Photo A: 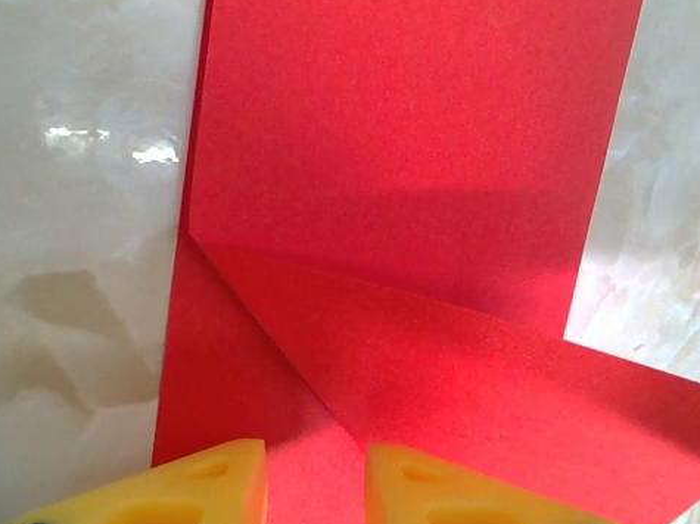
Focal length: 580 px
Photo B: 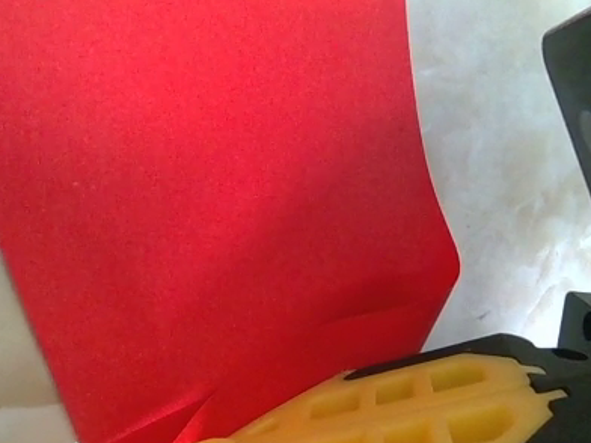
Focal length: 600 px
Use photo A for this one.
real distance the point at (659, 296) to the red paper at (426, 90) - 0.11 m
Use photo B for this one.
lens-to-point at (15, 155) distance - 0.08 m
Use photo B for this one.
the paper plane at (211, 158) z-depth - 0.11 m
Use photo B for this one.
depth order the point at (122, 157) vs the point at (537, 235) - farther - The point at (537, 235)
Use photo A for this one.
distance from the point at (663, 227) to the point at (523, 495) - 0.11 m
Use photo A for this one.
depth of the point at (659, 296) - 0.17 m
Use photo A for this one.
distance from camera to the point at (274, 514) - 0.10 m
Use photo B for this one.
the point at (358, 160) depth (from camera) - 0.13 m
